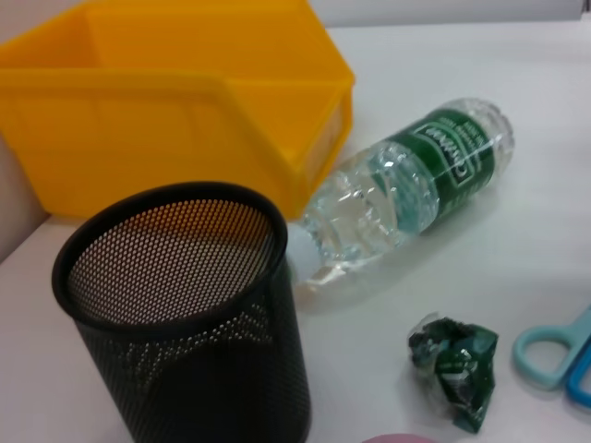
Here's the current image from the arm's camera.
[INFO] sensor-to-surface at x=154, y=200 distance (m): 0.230
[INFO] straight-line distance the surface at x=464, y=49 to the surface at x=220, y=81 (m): 0.377
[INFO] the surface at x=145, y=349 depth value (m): 0.180
